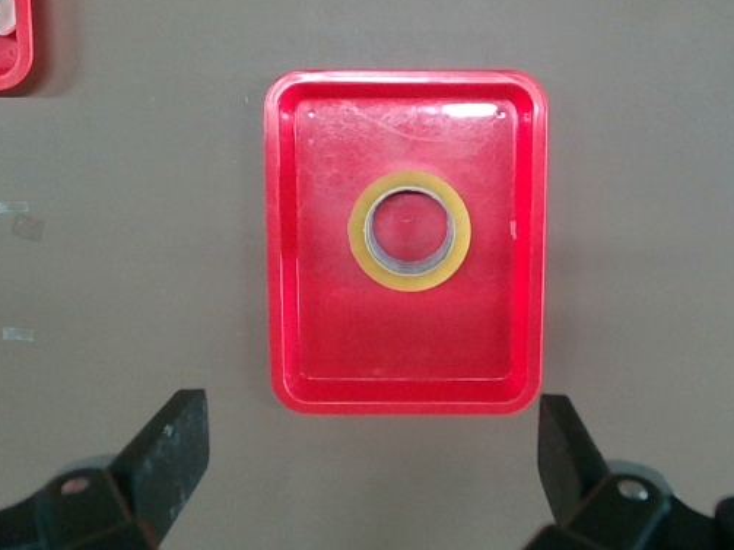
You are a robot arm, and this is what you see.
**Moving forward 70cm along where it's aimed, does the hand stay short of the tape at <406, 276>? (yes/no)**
No.

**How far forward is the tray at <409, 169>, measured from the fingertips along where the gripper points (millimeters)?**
About 402mm, forward only.

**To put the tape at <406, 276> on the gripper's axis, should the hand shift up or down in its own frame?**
It's down.

